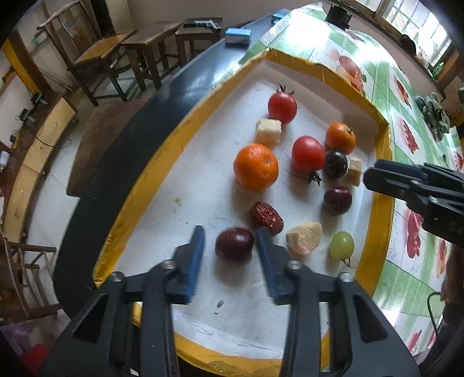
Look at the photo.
Prompt: If the red date located at (266, 218) tows the green grape located at (341, 245) behind it, which way is the pair heading in the image, left or right?
A. left B. right
Response: A

Prompt: For the green grape located at (341, 245) to be kept by the crop, which half of the frame should be trimmed off, right or left?
A. right B. left
Response: B

Prompt: An instruction says 'move ___ from the pale fruit chunk located at (304, 237) to reach the dark red plum located at (234, 244)' in the camera's view. Which word would make it wrong, right or left?
A. right B. left
Response: A

